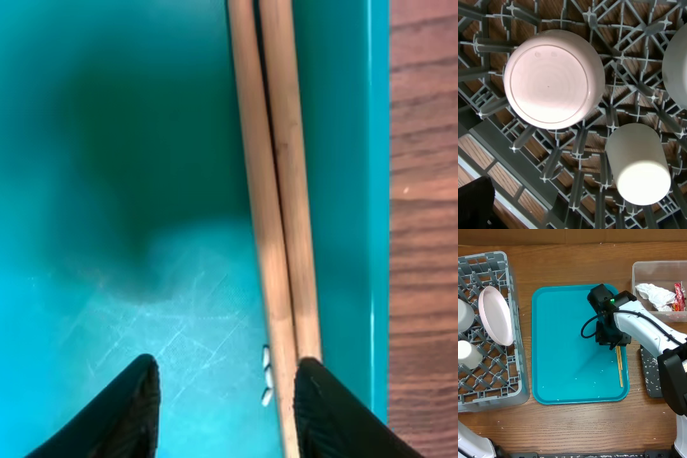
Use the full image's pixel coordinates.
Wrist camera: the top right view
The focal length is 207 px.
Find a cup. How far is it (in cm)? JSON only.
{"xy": [639, 171], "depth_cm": 21.1}
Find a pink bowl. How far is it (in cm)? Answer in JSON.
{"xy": [553, 76], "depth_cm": 20.6}
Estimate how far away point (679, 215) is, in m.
0.335
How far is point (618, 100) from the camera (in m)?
0.297
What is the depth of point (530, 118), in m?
0.220
